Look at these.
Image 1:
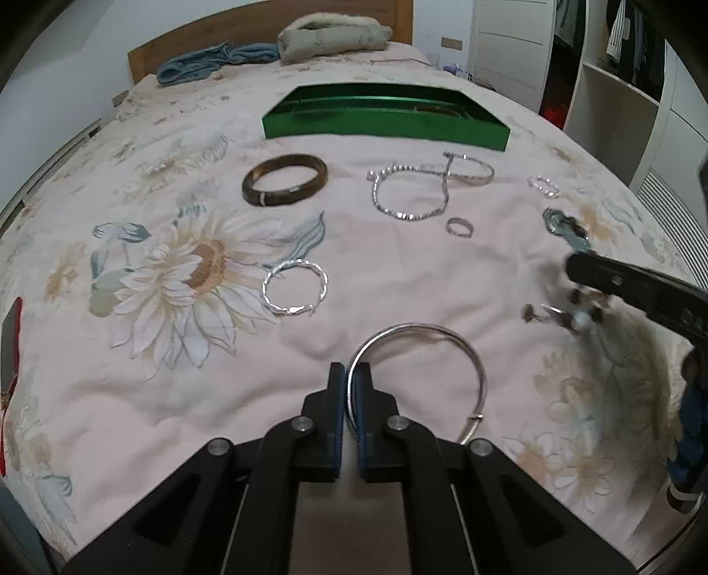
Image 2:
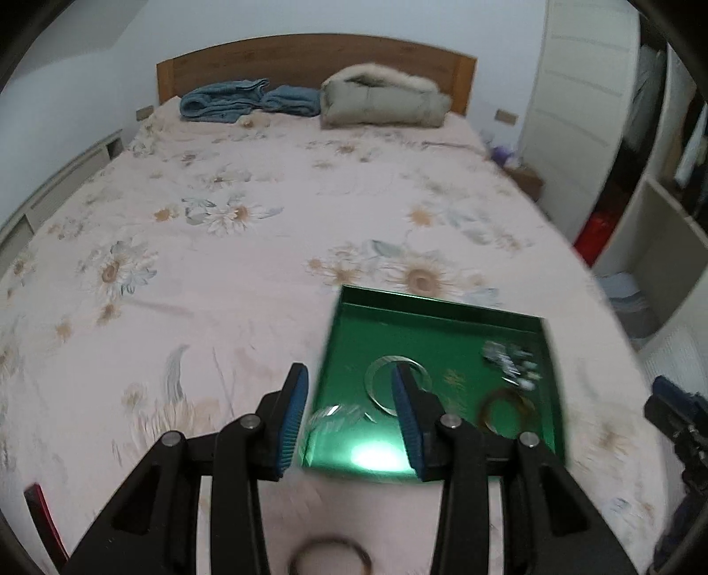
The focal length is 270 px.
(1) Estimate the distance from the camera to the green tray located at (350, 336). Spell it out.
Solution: three hundred thirty millimetres
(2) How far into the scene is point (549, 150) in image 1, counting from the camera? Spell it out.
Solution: two hundred eighty-three millimetres
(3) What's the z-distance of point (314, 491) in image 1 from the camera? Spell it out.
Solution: ninety-three millimetres
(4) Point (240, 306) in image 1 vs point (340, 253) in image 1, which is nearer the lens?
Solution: point (240, 306) in image 1
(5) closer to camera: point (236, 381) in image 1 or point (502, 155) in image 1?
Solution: point (236, 381) in image 1
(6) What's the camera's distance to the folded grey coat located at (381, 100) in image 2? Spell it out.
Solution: eight hundred fifty-six millimetres
